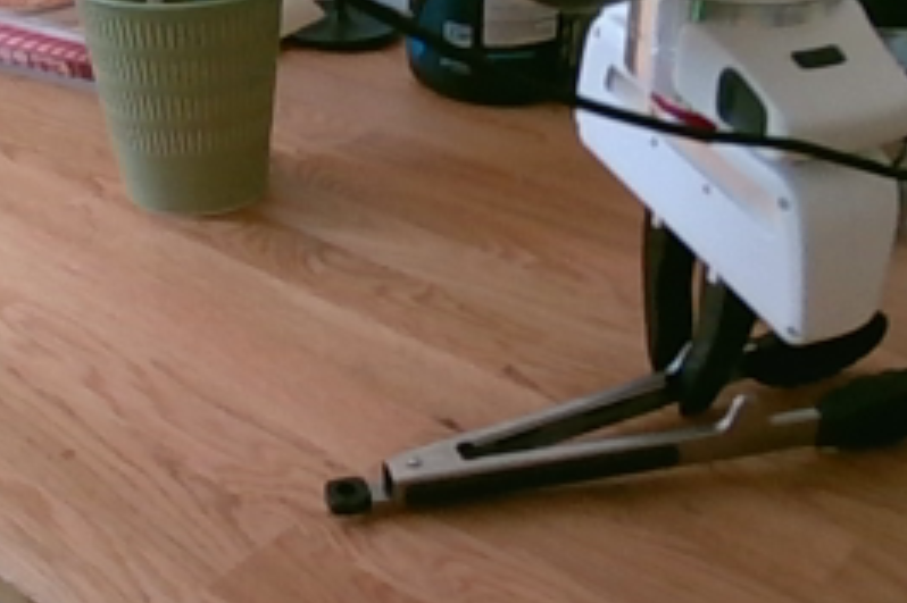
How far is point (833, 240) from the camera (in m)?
0.50
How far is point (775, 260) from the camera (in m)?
0.53
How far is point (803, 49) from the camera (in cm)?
50.9
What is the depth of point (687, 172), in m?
0.58
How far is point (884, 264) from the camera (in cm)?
51.7
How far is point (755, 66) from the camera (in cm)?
50.1
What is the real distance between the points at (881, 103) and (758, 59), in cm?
4.7
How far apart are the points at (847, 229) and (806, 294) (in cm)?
2.8
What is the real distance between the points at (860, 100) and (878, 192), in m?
0.04
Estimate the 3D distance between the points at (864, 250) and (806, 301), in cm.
2.9
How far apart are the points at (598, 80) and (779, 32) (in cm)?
14.2
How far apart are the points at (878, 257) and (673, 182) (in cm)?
10.7
